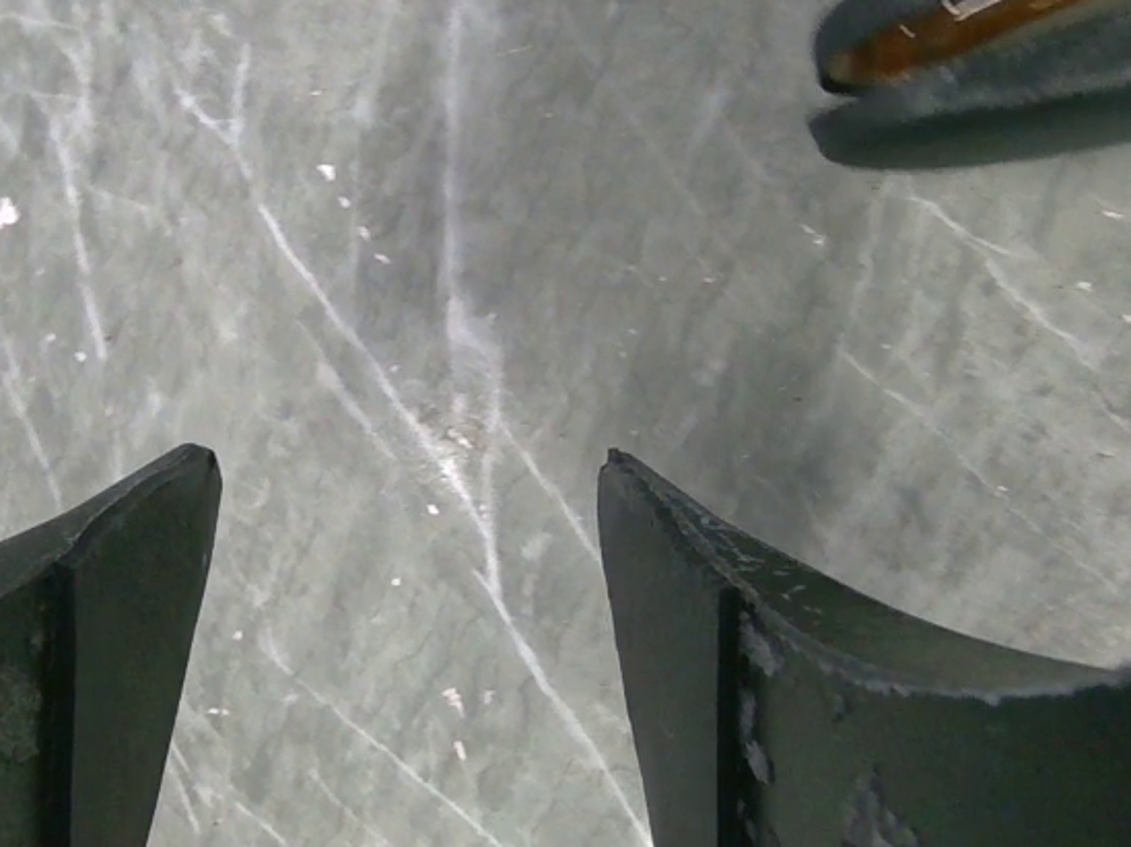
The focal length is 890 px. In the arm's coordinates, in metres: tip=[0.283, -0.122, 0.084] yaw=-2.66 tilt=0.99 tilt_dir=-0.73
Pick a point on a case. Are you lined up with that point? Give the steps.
Case: pixel (1094, 58)
Where the gripper would land, going straight down: (560, 437)
Gap right in the image ≈ 0.098 m
Gap up in the image ≈ 0.060 m
Image right, in the arm's axes = (cos(yaw), sin(yaw)) = (cos(-2.66), sin(-2.66)) = (-0.886, -0.463)
Image up, in the arm's axes = (-sin(yaw), cos(yaw)) = (0.463, -0.886)
Move = gap right * image right + gap up * image up = 0.098 * (-0.886, -0.463) + 0.060 * (0.463, -0.886) = (-0.059, -0.099) m
Target = tip + move = (0.283, -0.122) + (-0.059, -0.099) = (0.224, -0.221) m
Length of the move = sqrt((-0.059)^2 + (-0.099)^2) = 0.115 m
Lined up (within 0.02 m)? 0.115 >= 0.02, so no
